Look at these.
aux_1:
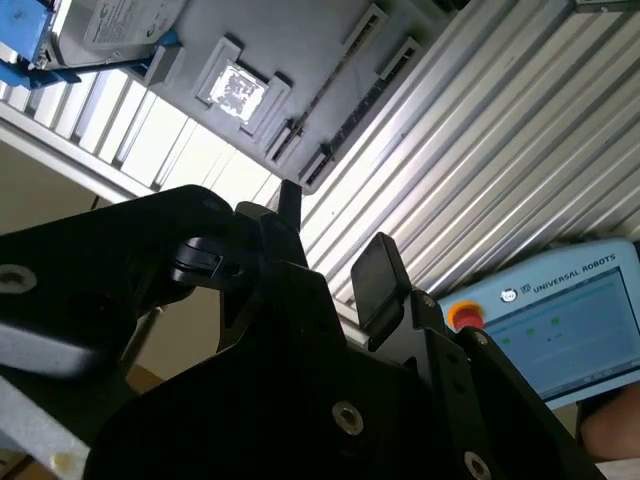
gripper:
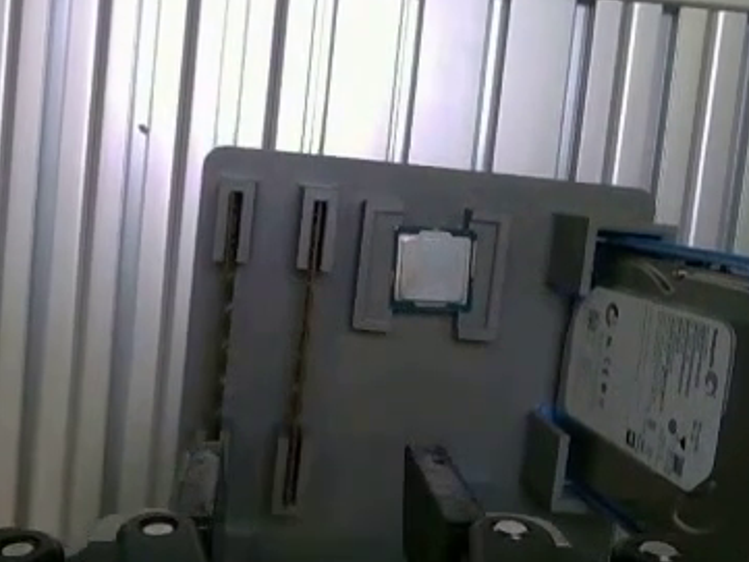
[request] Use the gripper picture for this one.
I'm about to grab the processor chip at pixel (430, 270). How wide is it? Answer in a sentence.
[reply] In reality, the processor chip at pixel (430, 270) is 3.5 cm wide.
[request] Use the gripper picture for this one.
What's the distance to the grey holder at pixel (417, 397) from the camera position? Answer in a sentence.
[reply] From the lens, the grey holder at pixel (417, 397) is about 37.8 cm away.
